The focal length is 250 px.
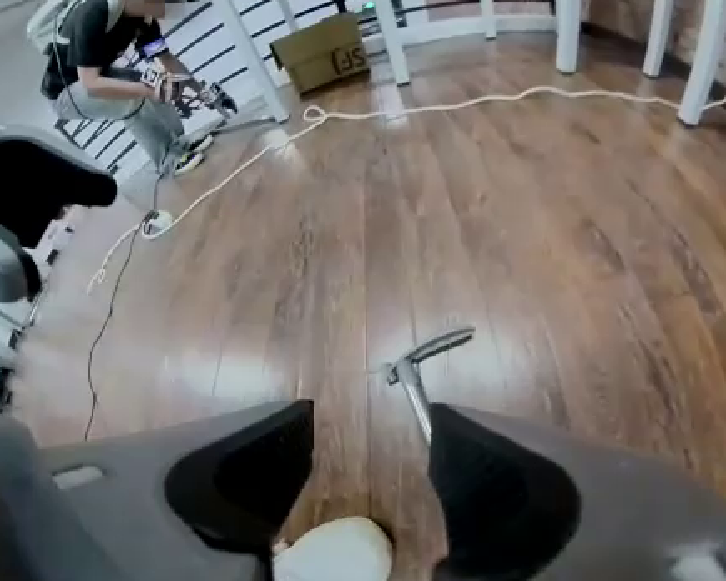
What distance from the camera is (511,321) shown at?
29.0 centimetres

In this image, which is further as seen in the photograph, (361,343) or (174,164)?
(174,164)

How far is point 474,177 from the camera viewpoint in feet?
1.405

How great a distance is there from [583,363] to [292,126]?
1057mm

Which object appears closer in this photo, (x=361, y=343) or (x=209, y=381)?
(x=361, y=343)

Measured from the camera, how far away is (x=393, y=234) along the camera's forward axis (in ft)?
1.371

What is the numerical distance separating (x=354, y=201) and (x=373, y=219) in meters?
0.074

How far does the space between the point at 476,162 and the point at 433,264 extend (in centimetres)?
26.4

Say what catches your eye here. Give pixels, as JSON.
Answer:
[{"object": "crouching person", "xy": [117, 34]}]

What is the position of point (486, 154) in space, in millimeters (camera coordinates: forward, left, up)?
(452, -256, 282)

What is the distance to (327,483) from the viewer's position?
26.3 centimetres

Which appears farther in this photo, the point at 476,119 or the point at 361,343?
the point at 476,119

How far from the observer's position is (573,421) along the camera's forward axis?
0.690 ft

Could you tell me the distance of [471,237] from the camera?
36.8 cm

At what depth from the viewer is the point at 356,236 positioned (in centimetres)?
44.2

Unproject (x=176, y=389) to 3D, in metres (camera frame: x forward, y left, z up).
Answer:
(0.400, 0.350, -0.188)

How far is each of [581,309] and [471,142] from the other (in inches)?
16.55

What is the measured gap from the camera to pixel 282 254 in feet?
1.567
